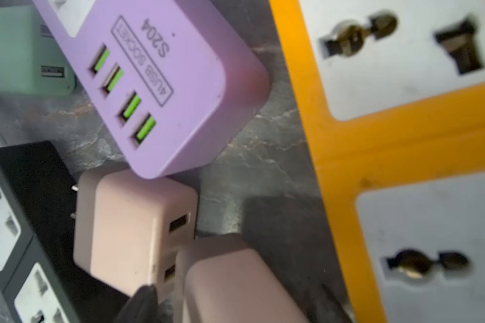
Q1. Is the orange power strip positioned to the right of the end effector? (yes/no)
A1. Yes

Q2. If the goal is to close the gap to the orange power strip, should the gripper travel up or down in the image?
A2. Up

